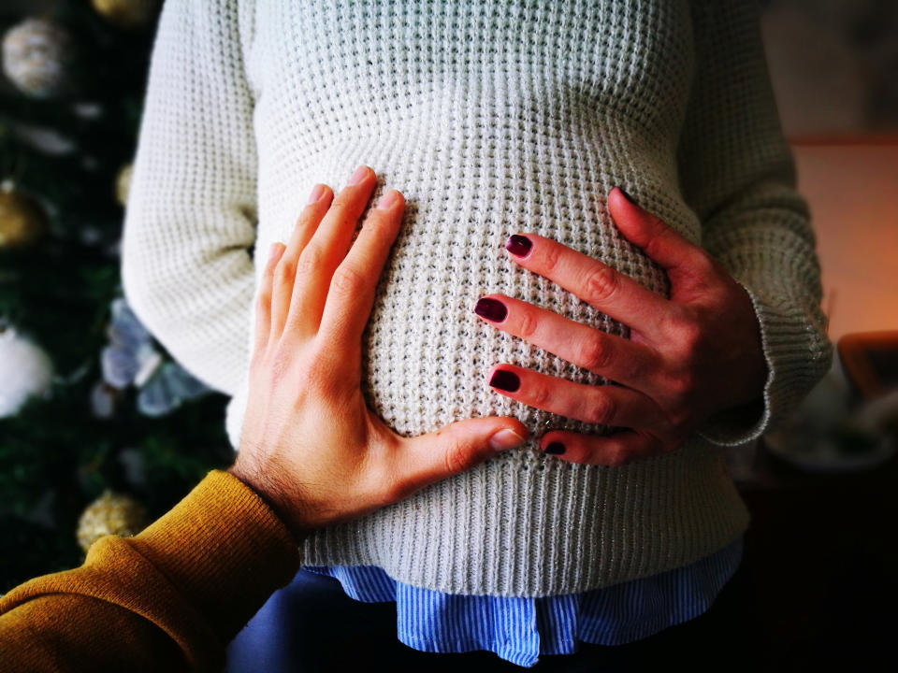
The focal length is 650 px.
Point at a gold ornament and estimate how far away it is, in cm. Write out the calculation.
Pixel: (110, 519)
Opposite edges: (78, 530), (143, 507)
Span in the image = sqrt((143 - 78)^2 + (530 - 507)^2) = 69 px
True span: about 6.5 cm
Distance = focal length * true span / span in the image = 650 * 6.5 / 69 = 61.2 cm
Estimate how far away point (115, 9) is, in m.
0.552
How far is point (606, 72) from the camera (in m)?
0.376
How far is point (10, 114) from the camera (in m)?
0.570
